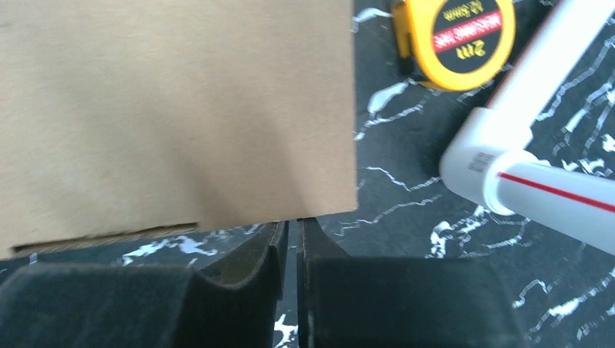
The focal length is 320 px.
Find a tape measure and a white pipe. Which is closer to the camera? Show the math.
Tape measure: pixel (453, 32), depth ≈ 15.6 cm
White pipe: pixel (564, 199), depth ≈ 11.8 cm
Depths: 11.8 < 15.6
Closer to the camera: white pipe
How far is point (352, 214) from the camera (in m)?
0.195
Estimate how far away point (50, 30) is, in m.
0.089
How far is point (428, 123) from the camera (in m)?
0.189
